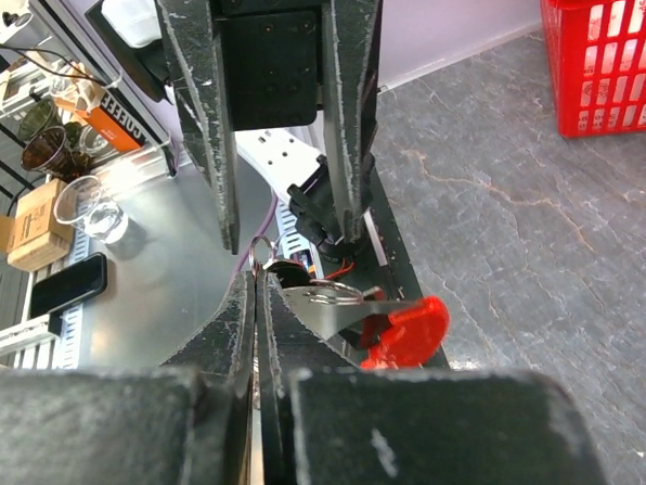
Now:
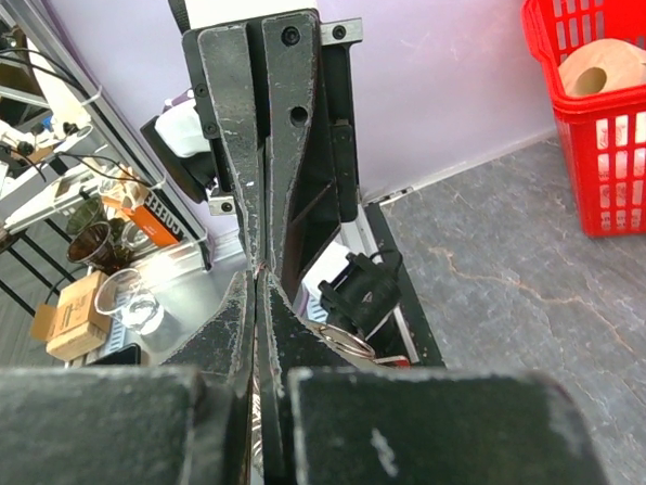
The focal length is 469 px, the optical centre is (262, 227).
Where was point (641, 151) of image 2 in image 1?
[631, 42]
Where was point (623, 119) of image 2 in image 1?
[619, 5]
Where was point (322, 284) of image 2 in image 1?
[291, 188]
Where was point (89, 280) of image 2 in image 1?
[47, 188]
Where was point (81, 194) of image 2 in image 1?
[32, 96]
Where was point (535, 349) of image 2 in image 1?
[501, 251]
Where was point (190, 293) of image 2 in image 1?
[155, 200]
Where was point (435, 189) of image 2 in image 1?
[410, 88]
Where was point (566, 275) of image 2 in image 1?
[537, 176]
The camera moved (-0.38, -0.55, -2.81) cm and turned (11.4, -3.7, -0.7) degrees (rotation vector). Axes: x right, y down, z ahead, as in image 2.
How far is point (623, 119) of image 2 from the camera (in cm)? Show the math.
In image 1: (619, 5)
Lens distortion: small
Without the rotation = (619, 5) rotated by (-11.4, 3.7, 0.7) degrees = (644, 107)
Shift in x = 644 − 623 = 21 px
Pixels from centre = 644 − 262 = 382 px
Depth = (focal length × move right − pixels from centre × move ahead) / shift = (469 × (-0.38) − 382 × (-2.81)) / 21 = (-178.22 − (-1073.42)) / 21 = 895.2 / 21 = 42.6 cm
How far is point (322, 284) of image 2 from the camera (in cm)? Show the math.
In image 1: (291, 188)
Lens distortion: small
Without the rotation = (291, 188) rotated by (-11.4, 3.7, 0.7) degrees = (322, 282)
Shift in y = 282 − 284 = -2 px, too small to triangulate
Depth by eye ≈ 51.9 cm
